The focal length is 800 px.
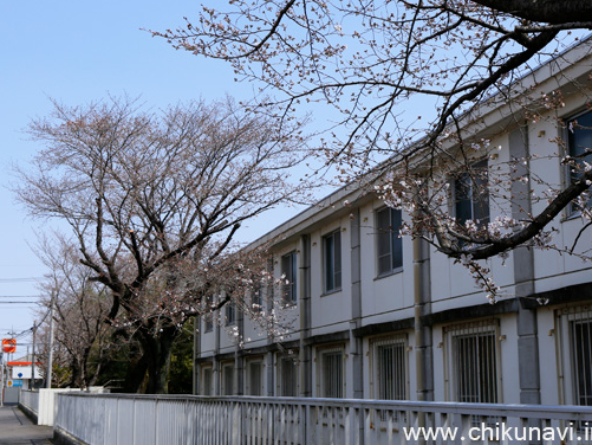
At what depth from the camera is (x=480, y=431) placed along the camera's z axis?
185 inches

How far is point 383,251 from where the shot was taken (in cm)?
1801

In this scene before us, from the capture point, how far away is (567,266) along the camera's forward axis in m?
11.7

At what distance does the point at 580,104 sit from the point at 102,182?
11.8 metres

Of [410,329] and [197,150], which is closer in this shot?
[410,329]

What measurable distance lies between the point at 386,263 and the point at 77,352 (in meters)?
27.7

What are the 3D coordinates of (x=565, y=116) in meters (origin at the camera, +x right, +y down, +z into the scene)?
(4.03, -1.58, 12.02)

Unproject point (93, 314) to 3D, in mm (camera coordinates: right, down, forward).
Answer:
(-10179, 4613, 40233)

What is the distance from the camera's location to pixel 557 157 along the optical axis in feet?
39.3

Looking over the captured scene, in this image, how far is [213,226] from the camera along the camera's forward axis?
2063cm

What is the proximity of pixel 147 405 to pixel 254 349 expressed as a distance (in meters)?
13.5

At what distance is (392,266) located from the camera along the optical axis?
17.4m

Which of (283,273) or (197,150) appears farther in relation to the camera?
(283,273)

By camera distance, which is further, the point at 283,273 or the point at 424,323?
the point at 283,273

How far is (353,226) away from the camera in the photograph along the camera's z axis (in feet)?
63.1

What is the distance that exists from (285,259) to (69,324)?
21.7m

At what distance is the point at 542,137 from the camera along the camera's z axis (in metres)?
12.4

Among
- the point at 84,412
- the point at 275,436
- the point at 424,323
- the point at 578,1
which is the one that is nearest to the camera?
the point at 578,1

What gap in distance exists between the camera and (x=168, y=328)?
20921 millimetres

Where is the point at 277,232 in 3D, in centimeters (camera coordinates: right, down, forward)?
(-57, 30, 2390)

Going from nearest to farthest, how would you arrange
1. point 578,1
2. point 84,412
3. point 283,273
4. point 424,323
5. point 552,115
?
point 578,1, point 552,115, point 424,323, point 84,412, point 283,273

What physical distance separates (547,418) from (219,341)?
27.4 m

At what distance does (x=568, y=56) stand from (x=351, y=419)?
728 centimetres
